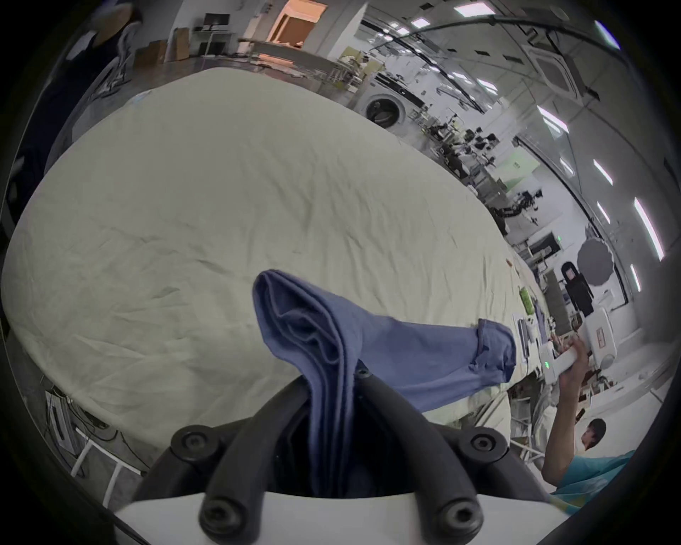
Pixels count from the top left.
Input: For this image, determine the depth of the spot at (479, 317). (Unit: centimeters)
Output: 44.4
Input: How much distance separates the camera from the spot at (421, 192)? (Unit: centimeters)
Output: 58.5
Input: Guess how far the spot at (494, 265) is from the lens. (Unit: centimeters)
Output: 68.3
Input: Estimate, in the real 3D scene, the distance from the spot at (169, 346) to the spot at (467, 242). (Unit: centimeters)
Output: 77.7
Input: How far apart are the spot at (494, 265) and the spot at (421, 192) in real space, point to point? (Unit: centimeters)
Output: 45.9
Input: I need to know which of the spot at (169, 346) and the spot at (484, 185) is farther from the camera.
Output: spot at (484, 185)
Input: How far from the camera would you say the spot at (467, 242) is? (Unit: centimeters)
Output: 60.2
